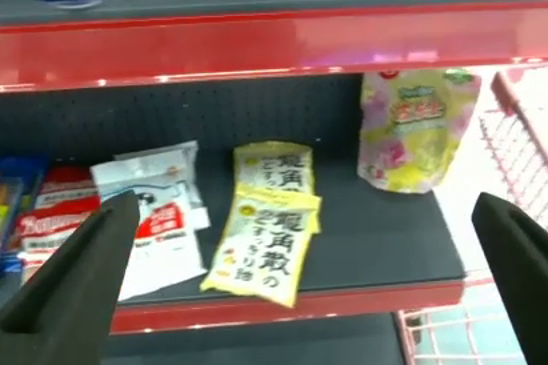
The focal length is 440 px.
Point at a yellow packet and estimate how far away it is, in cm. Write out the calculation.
Location: (255, 269)
Opposite edges: (222, 233), (304, 254)
Size in the image = √((304 - 222)² + (254 - 233)²) = 85 px
True size ≈ 12.5 cm
Distance from the camera = focal length · true size / size in the image = 440 · 12.5 / 85 = 64.7 cm
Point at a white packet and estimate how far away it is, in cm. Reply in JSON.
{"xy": [167, 263], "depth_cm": 63.1}
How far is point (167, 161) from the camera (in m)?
0.691
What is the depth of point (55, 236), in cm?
63.6
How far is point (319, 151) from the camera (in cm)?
78.2
